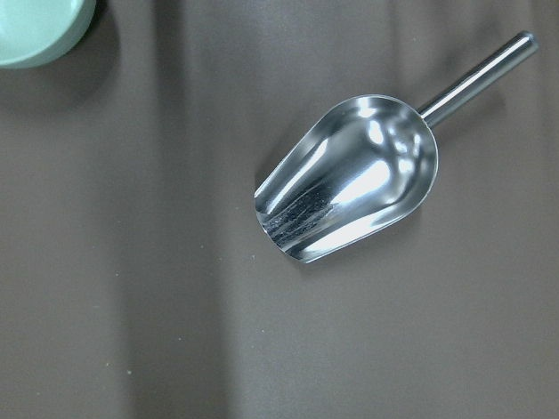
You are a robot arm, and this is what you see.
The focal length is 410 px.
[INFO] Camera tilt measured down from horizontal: 89 degrees
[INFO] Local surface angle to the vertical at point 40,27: 88 degrees
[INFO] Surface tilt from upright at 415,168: 62 degrees
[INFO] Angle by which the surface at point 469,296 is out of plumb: 90 degrees
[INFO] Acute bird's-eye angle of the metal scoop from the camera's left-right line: 44 degrees
